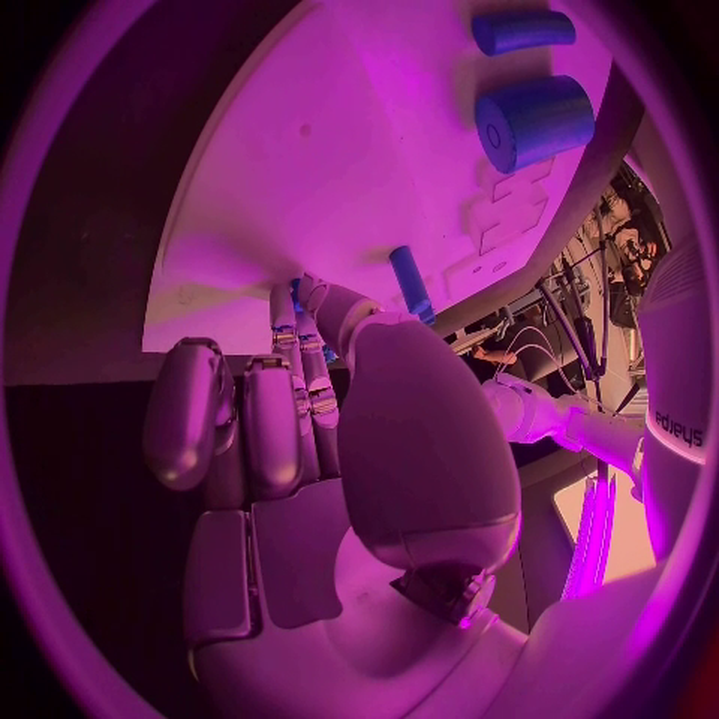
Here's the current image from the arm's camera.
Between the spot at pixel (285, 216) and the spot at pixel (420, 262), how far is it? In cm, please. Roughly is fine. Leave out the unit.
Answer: 14
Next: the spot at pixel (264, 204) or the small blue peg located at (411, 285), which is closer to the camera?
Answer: spot at pixel (264, 204)
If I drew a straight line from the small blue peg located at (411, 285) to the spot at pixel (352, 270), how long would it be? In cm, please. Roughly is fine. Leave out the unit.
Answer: 5
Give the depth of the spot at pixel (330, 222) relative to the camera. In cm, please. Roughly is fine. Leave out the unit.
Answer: 11
